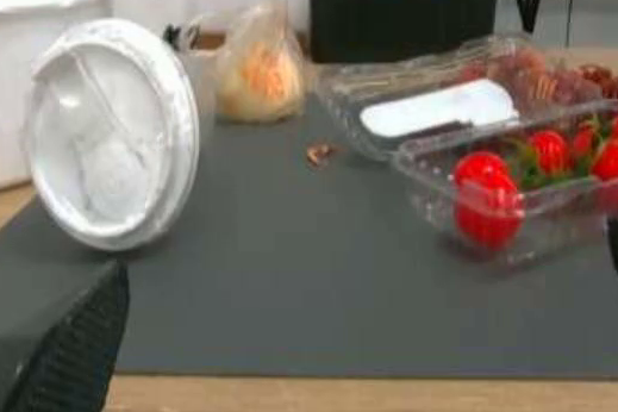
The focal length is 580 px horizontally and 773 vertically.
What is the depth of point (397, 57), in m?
0.73
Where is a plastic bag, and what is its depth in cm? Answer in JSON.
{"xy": [258, 58], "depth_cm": 48.8}
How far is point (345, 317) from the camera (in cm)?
25.7
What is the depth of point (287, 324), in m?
0.25
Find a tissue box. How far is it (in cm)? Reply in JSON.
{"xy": [366, 20], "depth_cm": 71.4}
